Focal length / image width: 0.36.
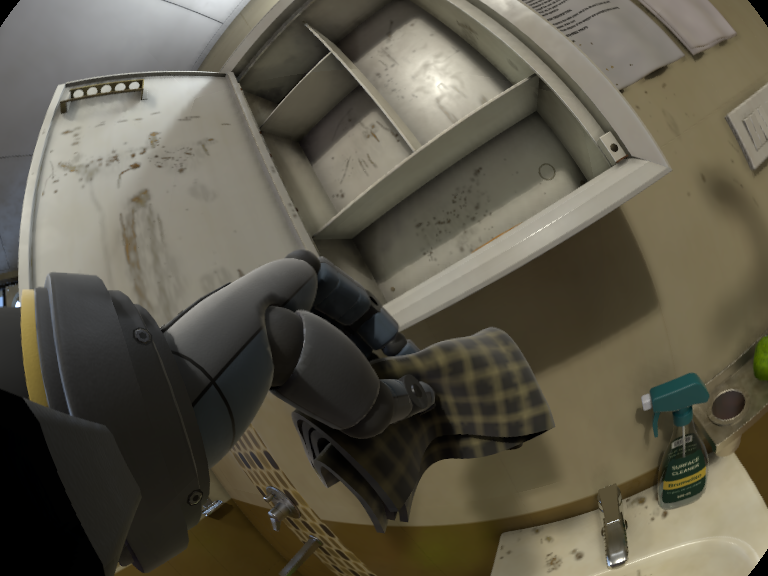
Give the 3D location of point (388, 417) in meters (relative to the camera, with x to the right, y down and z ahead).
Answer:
(0.002, 0.043, 0.087)

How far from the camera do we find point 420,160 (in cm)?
27.2

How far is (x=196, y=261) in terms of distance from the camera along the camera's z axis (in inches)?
7.95

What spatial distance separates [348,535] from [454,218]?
0.86 m

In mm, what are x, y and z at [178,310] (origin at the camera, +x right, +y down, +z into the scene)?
(-161, 18, 178)

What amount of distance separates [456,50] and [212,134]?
0.34 m

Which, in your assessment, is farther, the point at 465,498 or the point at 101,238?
the point at 465,498

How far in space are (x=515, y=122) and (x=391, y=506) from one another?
378 mm

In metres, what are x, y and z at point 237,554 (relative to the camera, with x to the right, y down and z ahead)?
(-0.717, 1.304, 0.783)

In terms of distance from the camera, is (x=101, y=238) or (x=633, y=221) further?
(x=633, y=221)

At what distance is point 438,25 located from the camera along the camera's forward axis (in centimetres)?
28.4

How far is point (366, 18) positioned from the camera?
0.33 m

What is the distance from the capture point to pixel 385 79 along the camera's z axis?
1.112 ft

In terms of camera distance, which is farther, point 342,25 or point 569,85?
point 342,25

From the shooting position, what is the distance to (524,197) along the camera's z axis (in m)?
0.29

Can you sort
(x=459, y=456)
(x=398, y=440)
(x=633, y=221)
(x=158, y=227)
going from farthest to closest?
(x=633, y=221)
(x=158, y=227)
(x=459, y=456)
(x=398, y=440)

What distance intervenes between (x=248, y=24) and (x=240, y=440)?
4.053 feet

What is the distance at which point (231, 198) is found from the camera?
24.7 cm

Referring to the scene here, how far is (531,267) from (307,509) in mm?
872

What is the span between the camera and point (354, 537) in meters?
0.57

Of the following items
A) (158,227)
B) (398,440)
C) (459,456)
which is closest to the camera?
(398,440)

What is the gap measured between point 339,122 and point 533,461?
614 millimetres

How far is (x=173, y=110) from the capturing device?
229mm
